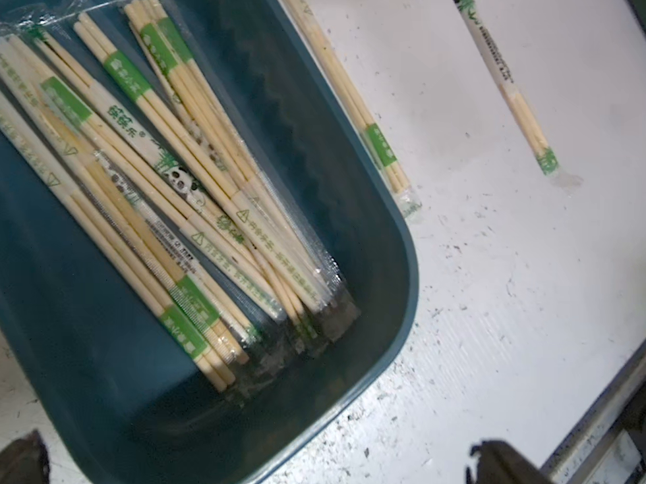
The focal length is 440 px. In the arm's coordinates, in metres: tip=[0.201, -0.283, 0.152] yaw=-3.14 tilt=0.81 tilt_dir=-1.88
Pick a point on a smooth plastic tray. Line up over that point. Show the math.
Smooth plastic tray: pixel (172, 452)
Where the gripper would land: (176, 401)
Offset right in the image ≈ -0.003 m
Offset up in the image ≈ -0.020 m
Image right, in the arm's axes = (cos(yaw), sin(yaw)) = (cos(-3.14), sin(-3.14)) = (-1.000, -0.002)
Image up, in the arm's axes = (-sin(yaw), cos(yaw)) = (0.002, -1.000)
Move = offset right * image right + offset up * image up = -0.003 * (-1.000, -0.002) + (-0.020) * (0.002, -1.000) = (0.003, 0.020) m
Goal = tip + move = (0.201, -0.283) + (0.003, 0.020) = (0.204, -0.263) m
Length of the move = sqrt(0.003^2 + 0.020^2) = 0.02022 m
Lined up before the move (within 0.02 m)? 0.02022 >= 0.02, so no
